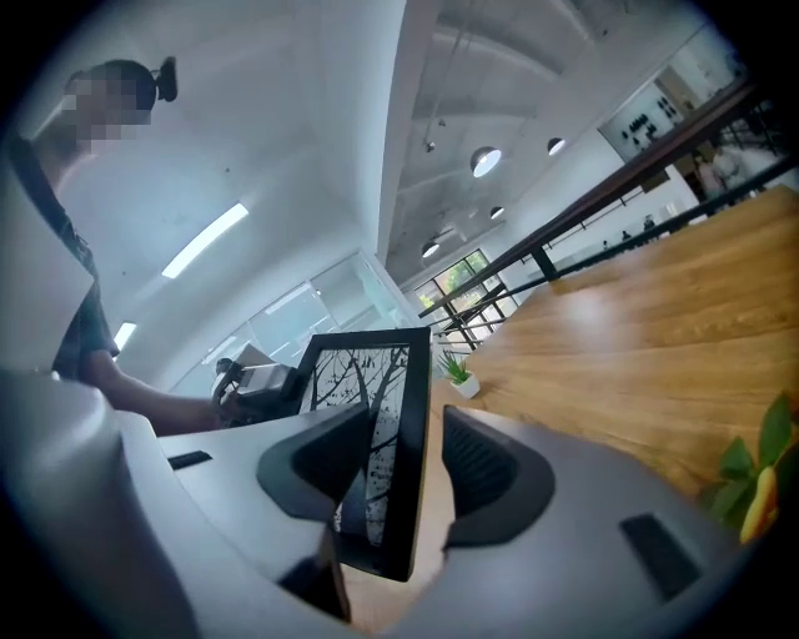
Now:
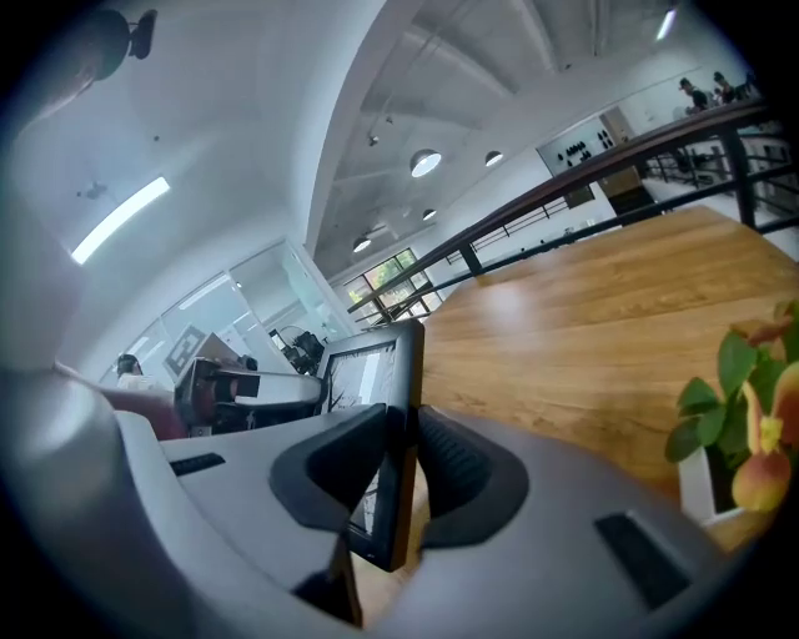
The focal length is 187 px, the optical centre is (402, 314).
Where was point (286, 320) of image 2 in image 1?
[361, 323]
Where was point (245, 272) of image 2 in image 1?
[324, 281]
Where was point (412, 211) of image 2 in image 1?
[478, 211]
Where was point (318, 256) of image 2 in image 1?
[390, 263]
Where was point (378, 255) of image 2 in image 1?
[448, 258]
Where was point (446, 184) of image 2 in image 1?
[511, 178]
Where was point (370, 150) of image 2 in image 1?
[428, 156]
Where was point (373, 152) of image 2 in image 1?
[432, 158]
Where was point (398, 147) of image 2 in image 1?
[456, 149]
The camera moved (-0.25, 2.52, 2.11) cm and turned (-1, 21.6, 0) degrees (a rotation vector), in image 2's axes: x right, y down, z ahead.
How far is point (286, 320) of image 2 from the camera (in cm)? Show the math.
Match in image 1: (361, 323)
Lens distortion: too large to triangulate
Estimated depth ≈ 379.9 cm
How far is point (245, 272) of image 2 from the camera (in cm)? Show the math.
Match in image 1: (324, 281)
Lens distortion: too large to triangulate
Estimated depth ≈ 213.9 cm
